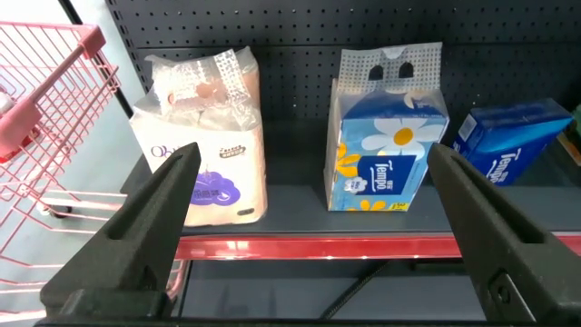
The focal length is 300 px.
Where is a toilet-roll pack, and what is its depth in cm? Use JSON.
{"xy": [204, 136], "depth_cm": 36.8}
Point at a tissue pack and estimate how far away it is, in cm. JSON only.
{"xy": [390, 149], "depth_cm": 39.7}
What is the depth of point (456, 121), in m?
0.644
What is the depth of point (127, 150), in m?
1.236
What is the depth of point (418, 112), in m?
0.367
